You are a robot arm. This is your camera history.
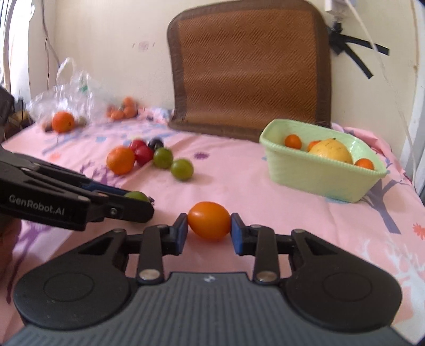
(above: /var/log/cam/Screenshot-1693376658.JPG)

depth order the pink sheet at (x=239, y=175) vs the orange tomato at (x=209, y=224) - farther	the pink sheet
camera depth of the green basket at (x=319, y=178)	203 mm
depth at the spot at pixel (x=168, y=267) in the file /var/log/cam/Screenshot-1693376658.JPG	138 mm
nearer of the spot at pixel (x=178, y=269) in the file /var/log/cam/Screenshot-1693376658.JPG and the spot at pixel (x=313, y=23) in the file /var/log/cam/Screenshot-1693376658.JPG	the spot at pixel (x=178, y=269) in the file /var/log/cam/Screenshot-1693376658.JPG
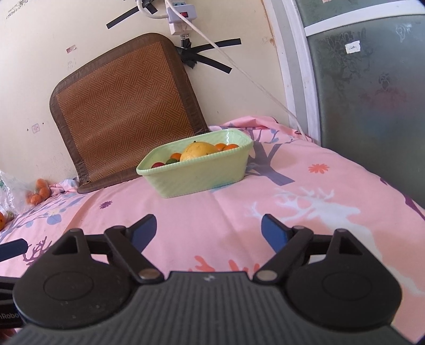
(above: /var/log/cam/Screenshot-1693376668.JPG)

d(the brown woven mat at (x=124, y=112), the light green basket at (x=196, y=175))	313 mm
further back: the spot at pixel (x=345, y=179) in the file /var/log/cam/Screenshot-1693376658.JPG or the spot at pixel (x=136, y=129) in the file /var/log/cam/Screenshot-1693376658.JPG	the spot at pixel (x=136, y=129) in the file /var/log/cam/Screenshot-1693376658.JPG
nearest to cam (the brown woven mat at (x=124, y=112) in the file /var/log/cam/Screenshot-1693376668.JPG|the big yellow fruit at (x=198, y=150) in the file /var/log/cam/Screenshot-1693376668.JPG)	the big yellow fruit
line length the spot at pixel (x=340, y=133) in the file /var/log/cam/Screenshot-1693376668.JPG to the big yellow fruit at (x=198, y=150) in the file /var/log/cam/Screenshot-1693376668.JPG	331 mm
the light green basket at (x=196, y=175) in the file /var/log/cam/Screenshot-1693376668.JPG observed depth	268 mm
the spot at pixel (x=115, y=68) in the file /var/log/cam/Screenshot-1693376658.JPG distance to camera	543 mm
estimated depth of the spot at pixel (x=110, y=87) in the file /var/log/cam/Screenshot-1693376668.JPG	432 mm
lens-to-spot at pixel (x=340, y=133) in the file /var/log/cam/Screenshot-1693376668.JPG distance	367 mm
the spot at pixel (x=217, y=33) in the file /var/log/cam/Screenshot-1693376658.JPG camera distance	385 mm
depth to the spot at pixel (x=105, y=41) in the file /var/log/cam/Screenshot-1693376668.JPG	396 mm
